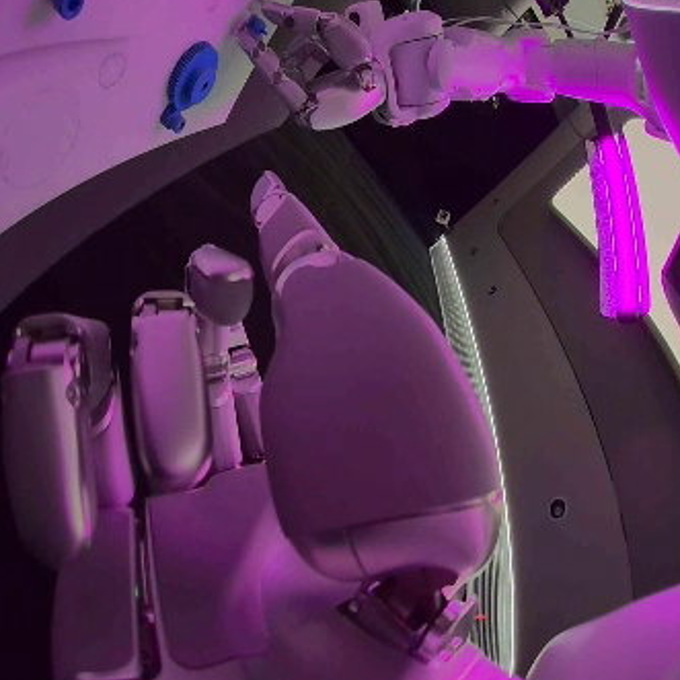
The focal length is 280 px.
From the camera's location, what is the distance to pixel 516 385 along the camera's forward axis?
1707 mm

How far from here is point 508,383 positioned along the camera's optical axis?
68.87 inches

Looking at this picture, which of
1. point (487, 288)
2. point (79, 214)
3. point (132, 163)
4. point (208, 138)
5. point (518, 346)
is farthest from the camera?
point (487, 288)

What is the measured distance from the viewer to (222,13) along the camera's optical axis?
16.3 centimetres

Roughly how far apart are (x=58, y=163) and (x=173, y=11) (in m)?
0.126

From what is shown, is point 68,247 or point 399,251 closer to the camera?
point 68,247

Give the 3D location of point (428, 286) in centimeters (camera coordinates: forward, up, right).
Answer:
(235.8, 35.5, 77.3)

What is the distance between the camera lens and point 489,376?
186.4 cm

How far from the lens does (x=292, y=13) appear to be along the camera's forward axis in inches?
7.31

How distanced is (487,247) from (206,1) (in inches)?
108.38

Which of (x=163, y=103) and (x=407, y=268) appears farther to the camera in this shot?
(x=407, y=268)

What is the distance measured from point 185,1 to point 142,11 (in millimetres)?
43

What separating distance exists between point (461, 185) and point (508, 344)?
4.929ft

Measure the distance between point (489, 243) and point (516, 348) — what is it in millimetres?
967

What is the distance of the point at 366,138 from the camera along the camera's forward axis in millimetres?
2320

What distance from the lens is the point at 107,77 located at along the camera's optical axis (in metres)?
0.106

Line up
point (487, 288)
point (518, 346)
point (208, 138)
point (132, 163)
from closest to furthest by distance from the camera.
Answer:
point (132, 163) < point (208, 138) < point (518, 346) < point (487, 288)

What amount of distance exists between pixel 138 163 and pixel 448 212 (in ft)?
10.009

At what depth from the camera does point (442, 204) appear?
2723mm

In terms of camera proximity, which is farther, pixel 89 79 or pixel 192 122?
pixel 192 122

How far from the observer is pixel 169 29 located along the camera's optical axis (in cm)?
12.6

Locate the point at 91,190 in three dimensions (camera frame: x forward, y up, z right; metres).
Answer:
(0.177, 0.111, -0.234)

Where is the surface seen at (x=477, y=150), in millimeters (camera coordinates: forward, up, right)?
(2437, 1479, 1480)
